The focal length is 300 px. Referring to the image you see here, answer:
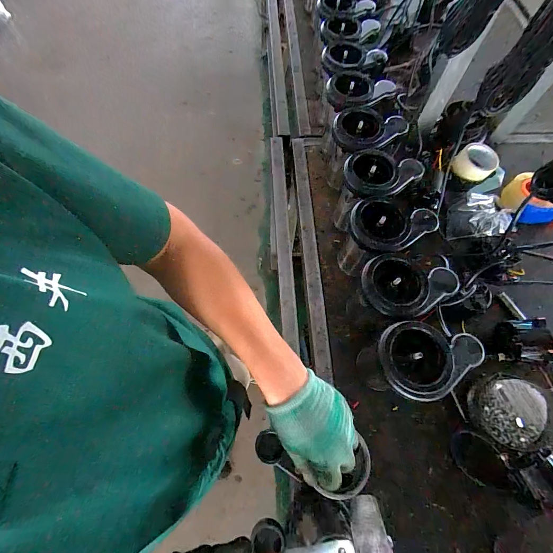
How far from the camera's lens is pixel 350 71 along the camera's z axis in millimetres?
782

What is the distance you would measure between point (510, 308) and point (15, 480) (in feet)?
2.808

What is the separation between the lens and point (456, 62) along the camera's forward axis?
2.269ft

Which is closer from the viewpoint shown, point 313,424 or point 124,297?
point 124,297

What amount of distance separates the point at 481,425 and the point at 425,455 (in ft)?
0.394

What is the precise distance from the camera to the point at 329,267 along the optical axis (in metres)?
0.721

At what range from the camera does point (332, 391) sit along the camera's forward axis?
373 mm

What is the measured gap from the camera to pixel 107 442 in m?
0.226

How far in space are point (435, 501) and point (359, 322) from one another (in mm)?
348

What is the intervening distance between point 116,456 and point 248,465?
1162 mm

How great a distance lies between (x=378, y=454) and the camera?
57.7 centimetres

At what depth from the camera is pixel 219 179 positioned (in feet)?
6.149

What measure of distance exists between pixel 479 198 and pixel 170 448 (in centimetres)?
91.6

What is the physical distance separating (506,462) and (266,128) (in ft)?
6.571

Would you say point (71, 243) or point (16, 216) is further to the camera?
point (71, 243)

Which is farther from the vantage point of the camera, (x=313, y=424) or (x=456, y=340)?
(x=456, y=340)

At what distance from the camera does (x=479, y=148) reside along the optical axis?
759 mm

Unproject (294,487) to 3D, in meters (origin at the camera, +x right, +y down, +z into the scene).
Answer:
(0.034, 0.395, 0.555)

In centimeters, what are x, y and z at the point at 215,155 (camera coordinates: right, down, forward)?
(-40.8, -80.8, 197.4)

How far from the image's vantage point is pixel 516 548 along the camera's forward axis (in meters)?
0.513

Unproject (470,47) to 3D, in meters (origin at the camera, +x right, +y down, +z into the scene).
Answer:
(0.423, -0.501, 0.647)

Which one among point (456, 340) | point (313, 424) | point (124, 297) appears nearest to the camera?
point (124, 297)

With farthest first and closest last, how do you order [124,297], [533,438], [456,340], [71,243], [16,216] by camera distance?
[533,438] → [456,340] → [124,297] → [71,243] → [16,216]
